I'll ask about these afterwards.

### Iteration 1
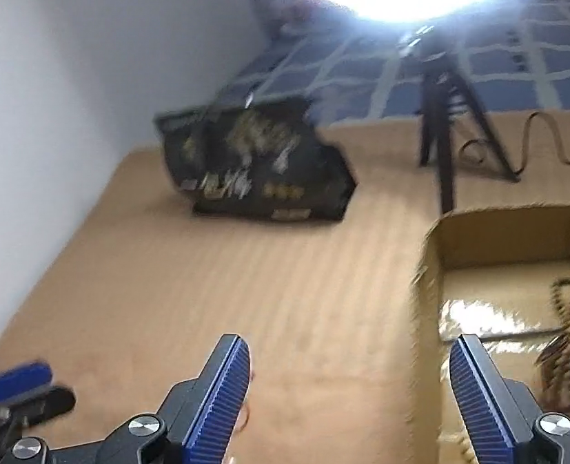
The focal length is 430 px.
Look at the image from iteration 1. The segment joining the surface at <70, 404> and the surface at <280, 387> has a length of 18.1 cm.

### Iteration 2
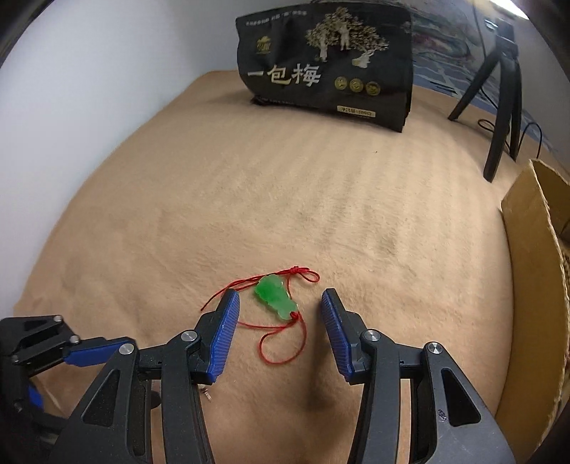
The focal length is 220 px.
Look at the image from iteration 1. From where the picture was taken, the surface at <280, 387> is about 34.3 cm away.

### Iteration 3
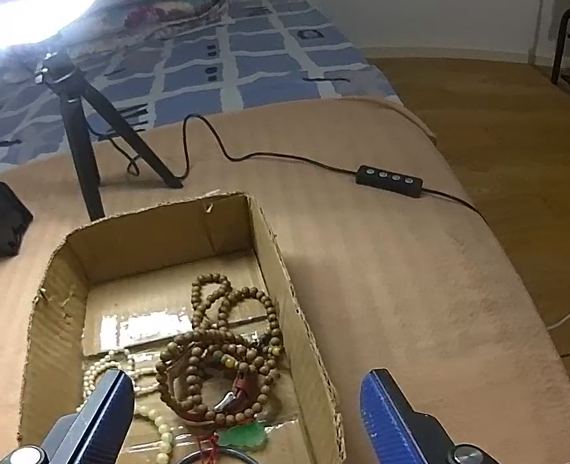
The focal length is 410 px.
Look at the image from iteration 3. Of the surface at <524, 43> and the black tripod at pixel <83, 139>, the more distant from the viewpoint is the surface at <524, 43>.
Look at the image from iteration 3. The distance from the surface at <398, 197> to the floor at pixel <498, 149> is 86.7 cm.
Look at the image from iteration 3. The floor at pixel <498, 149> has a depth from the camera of 106.7 cm.
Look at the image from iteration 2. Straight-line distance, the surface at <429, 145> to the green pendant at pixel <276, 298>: 22.3 cm.
